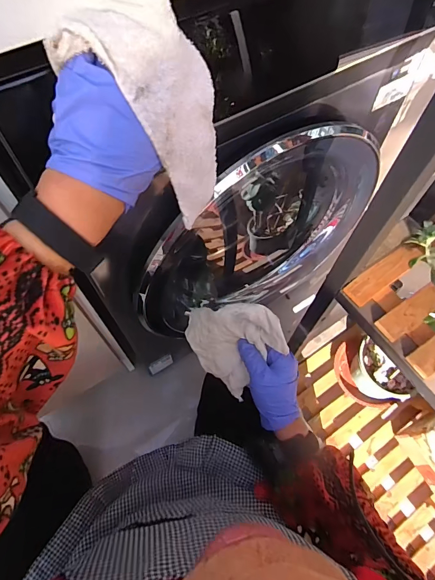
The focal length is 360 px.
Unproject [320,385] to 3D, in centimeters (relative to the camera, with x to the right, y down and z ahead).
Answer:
(25.1, 23.3, 87.9)

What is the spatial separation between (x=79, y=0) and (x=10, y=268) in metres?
0.201

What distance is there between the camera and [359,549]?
41.9cm

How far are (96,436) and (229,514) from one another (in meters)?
0.621

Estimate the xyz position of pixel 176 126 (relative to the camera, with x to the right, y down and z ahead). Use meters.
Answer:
(-0.034, -0.134, 0.296)

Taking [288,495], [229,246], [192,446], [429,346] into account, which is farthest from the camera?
[229,246]

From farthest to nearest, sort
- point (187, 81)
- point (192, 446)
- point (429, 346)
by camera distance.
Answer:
1. point (192, 446)
2. point (429, 346)
3. point (187, 81)

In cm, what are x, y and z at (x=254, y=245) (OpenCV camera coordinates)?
(9.0, -10.6, 87.3)

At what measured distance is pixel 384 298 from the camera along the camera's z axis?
43.8 cm

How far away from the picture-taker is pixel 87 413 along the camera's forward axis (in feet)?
3.164

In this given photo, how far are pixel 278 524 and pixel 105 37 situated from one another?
1.816 feet

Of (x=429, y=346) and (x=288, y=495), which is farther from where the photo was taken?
(x=288, y=495)

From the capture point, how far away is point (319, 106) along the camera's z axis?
1.639 ft

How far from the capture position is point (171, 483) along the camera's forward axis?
0.555m

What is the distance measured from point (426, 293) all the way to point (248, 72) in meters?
0.431

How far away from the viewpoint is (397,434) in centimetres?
80.8

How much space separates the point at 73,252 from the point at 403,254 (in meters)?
0.393

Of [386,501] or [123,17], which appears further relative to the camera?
[386,501]

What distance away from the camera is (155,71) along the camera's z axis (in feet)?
0.903

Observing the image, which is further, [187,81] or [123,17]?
[187,81]

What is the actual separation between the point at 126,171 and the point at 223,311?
22.8 centimetres

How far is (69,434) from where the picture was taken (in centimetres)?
94.8

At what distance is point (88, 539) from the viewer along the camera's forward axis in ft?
1.583
